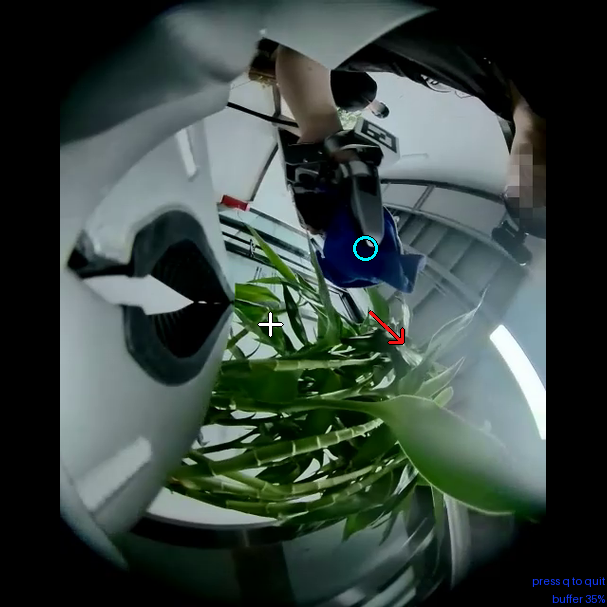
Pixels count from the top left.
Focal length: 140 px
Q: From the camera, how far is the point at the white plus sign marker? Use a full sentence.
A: The point at the white plus sign marker lies at roughly 388 millimeters from the camera.
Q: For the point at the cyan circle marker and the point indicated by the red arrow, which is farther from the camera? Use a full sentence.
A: Given the point at the cyan circle marker and the point indicated by the red arrow, the farther one from the lens is the point indicated by the red arrow.
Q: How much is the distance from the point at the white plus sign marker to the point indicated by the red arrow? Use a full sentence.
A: A string stretched from the point at the white plus sign marker to the point indicated by the red arrow would measure 316 millimeters.
